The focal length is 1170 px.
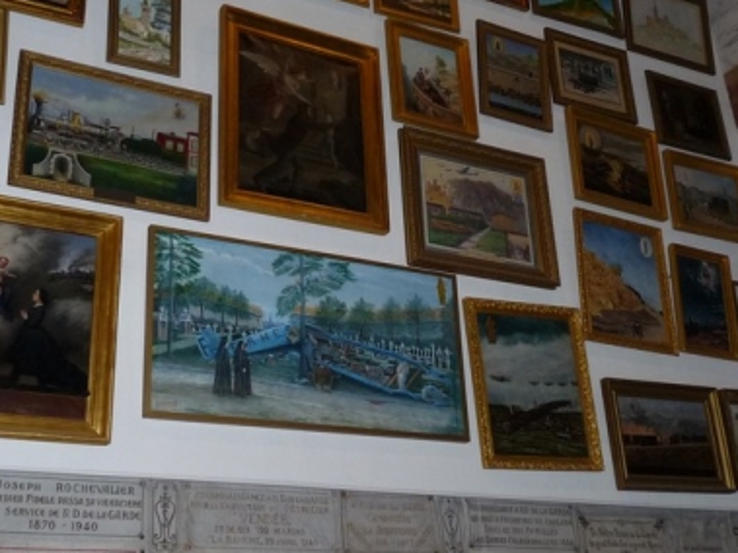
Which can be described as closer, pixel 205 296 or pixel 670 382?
pixel 205 296

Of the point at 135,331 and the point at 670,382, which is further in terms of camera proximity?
the point at 670,382

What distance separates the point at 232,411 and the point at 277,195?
1204 millimetres

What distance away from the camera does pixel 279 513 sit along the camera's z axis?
528 centimetres

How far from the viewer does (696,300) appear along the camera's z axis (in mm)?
7100

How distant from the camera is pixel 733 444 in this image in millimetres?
6733

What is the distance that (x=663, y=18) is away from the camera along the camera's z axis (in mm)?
8117

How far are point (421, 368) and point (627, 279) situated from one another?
164 centimetres

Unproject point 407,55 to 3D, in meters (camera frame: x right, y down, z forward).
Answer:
(0.23, -1.30, 6.80)

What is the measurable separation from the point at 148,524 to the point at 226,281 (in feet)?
4.02

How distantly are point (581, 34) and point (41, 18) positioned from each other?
3.62 metres

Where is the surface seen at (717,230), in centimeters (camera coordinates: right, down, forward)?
(225, -30, 747)

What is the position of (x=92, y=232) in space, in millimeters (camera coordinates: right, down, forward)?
(-1266, -202, 5360)

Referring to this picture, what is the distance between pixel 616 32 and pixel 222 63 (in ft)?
9.96

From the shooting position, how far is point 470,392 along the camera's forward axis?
19.8 feet

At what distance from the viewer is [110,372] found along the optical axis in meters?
5.14

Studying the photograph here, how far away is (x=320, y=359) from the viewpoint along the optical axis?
571 centimetres

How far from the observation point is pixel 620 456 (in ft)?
20.7

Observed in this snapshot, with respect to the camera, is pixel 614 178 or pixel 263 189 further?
pixel 614 178

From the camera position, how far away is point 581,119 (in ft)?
23.7

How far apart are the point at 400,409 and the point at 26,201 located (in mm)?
2035
